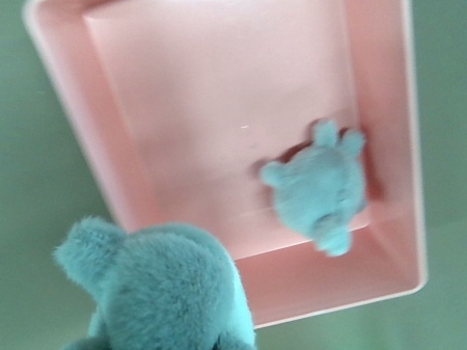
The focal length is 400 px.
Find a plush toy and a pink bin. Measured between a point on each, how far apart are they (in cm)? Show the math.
Plush toy: at (165, 299), depth ~ 11.9 cm
Pink bin: at (228, 72), depth ~ 36.7 cm
Gap across the image ~ 14.3 cm
Depth gap = 36.7 - 11.9 = 24.8 cm
Total distance = sqrt(gap across the image**2 + depth gap**2) = sqrt(14.3**2 + 24.8**2) = 28.6 cm
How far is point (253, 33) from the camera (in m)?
0.351
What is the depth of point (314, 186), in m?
0.351
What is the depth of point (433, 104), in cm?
38.1
